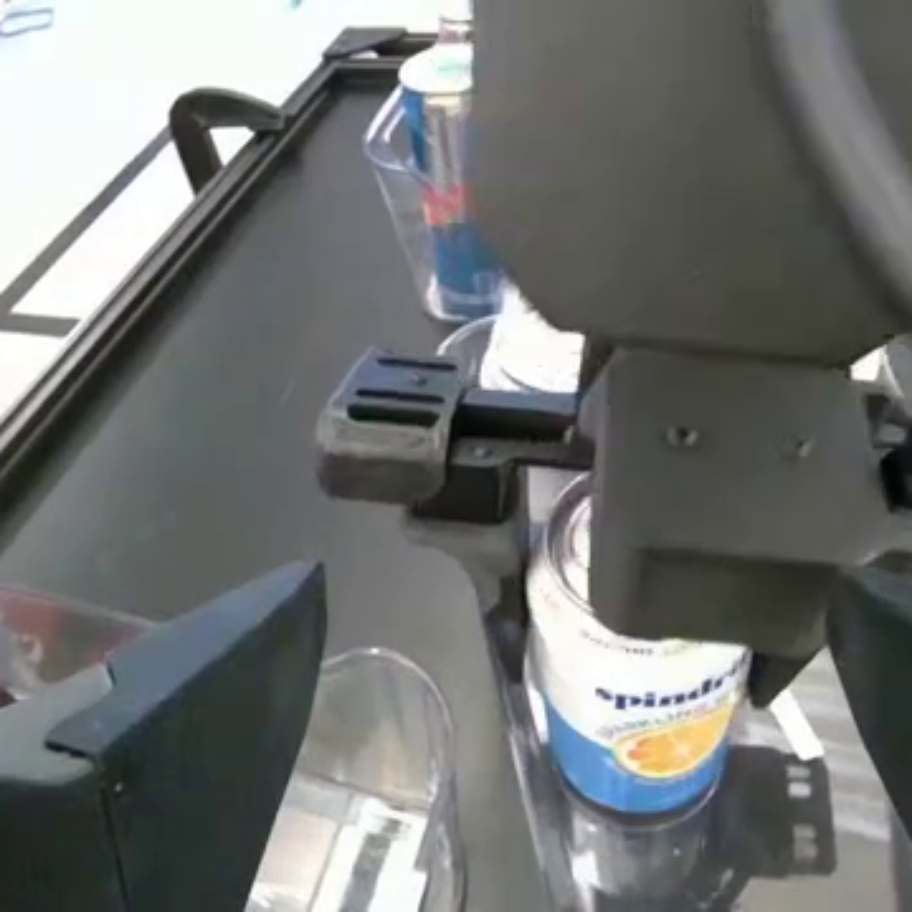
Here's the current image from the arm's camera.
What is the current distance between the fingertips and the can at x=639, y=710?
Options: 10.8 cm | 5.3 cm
10.8 cm
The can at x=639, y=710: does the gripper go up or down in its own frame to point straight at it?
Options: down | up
down
